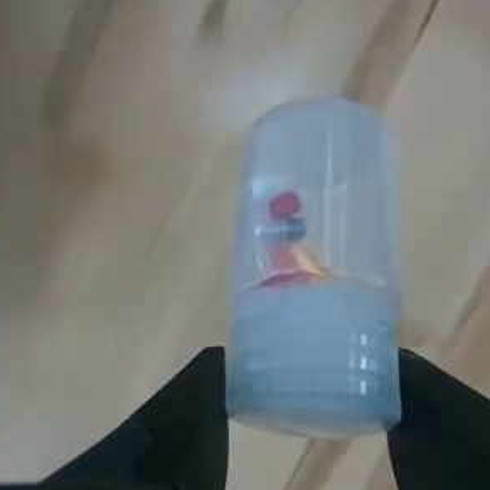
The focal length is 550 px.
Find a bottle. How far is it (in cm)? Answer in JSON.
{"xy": [317, 263], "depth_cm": 8.9}
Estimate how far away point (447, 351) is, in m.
0.295
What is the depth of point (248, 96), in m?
0.234
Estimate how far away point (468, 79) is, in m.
0.253
